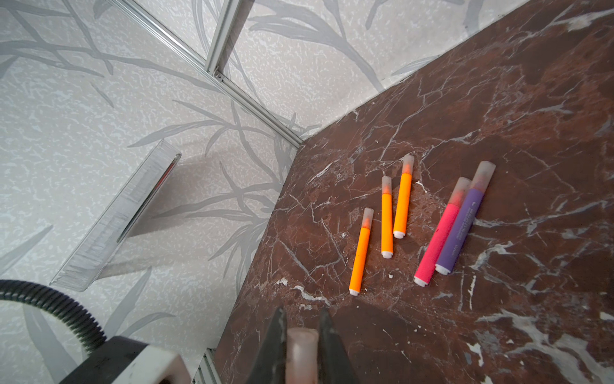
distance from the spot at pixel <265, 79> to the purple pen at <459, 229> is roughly 0.66 metres
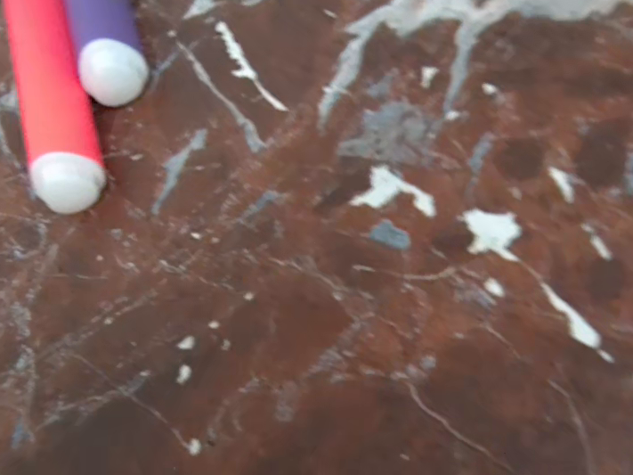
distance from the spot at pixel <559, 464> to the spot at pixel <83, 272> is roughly 0.11 metres
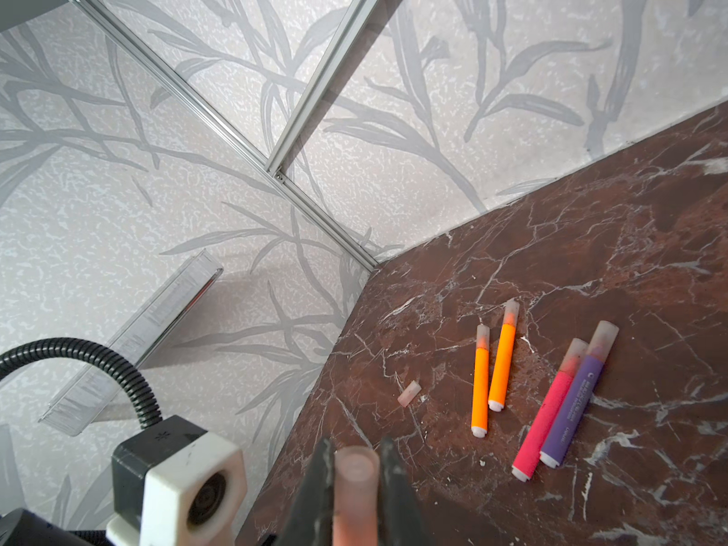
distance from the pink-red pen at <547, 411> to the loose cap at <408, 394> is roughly 0.19 metres
